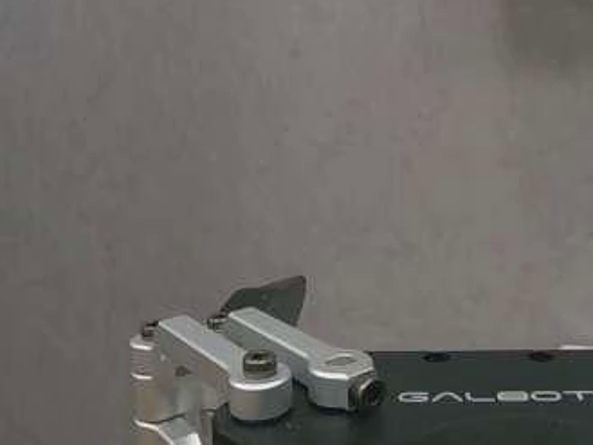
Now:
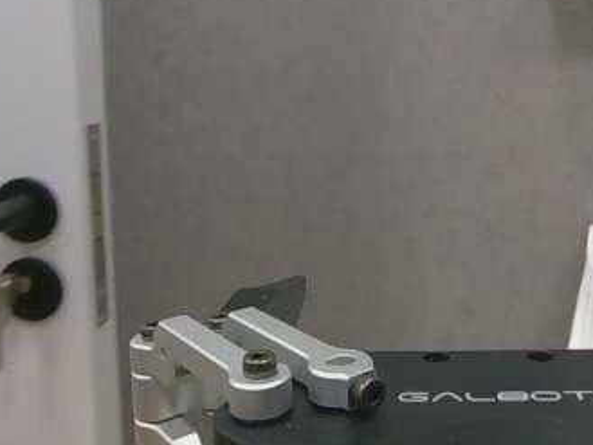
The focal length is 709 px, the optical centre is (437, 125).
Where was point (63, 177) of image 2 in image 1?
out of view
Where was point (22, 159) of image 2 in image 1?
out of view
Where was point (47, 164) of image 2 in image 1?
out of view
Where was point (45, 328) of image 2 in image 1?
out of view
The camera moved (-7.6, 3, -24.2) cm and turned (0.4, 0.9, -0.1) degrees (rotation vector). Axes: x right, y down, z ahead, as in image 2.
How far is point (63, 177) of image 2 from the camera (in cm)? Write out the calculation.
In image 1: out of view, so can't triangulate
Depth by eye ~ 49.4 cm
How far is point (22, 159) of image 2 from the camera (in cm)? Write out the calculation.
In image 1: out of view, so can't triangulate
Depth by eye ~ 49.2 cm
